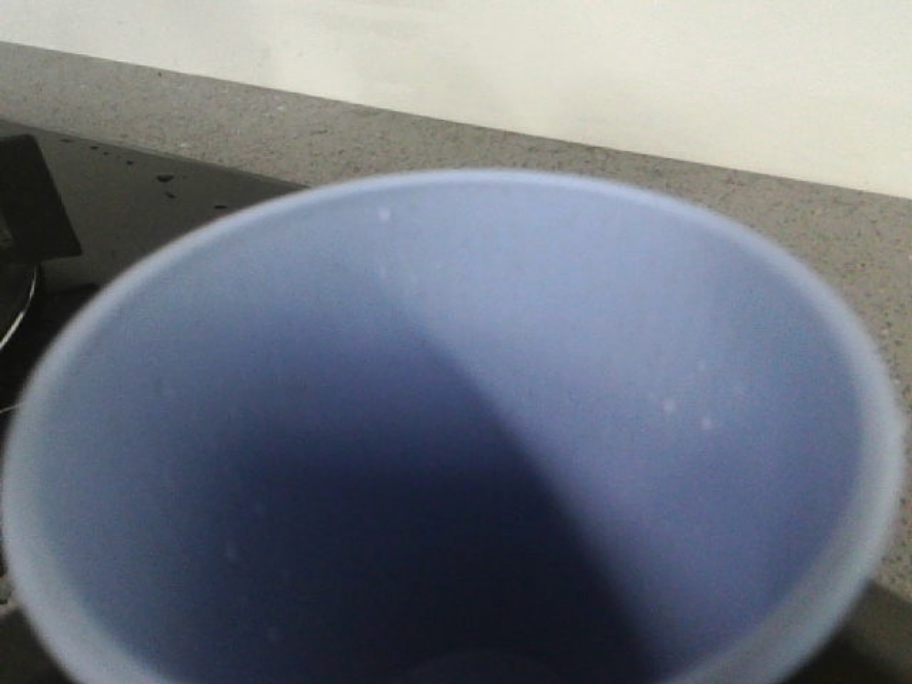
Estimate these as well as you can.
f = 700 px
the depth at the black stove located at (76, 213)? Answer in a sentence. It's 315 millimetres away.
